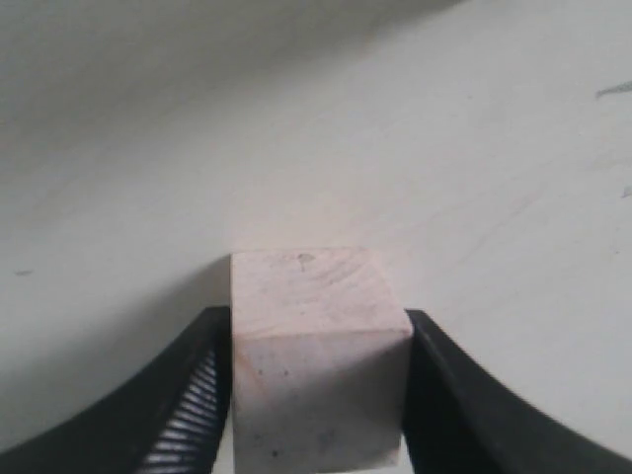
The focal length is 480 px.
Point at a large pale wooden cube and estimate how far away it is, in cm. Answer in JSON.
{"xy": [323, 331], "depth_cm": 9.9}
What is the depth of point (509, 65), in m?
0.124
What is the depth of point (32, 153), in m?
0.113
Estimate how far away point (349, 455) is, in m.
0.111
